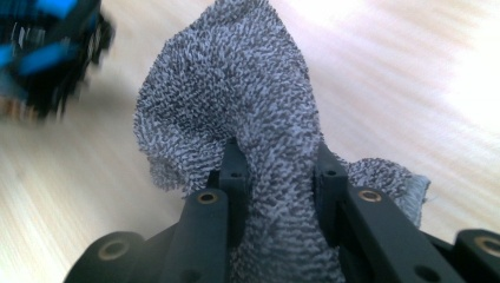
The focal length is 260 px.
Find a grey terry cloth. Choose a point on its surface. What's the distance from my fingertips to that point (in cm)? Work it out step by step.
Where the fingertips would meet: at (269, 156), depth ~ 11.2 cm
Grey terry cloth: at (227, 89), depth ~ 9.2 cm
Ahead = object depth - fingertip depth = 9.2 - 11.2 = -2.0 cm
Right of the fingertips ~ -1.7 cm
Down from the fingertips ~ -2.5 cm
Straight-line distance = sqrt(ahead**2 + right**2 + down**2) = sqrt((-2.0)**2 + (-1.7)**2 + (-2.5)**2) = 3.6 cm
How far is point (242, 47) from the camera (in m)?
0.093
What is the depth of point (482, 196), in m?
0.128
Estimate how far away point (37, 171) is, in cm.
14.8
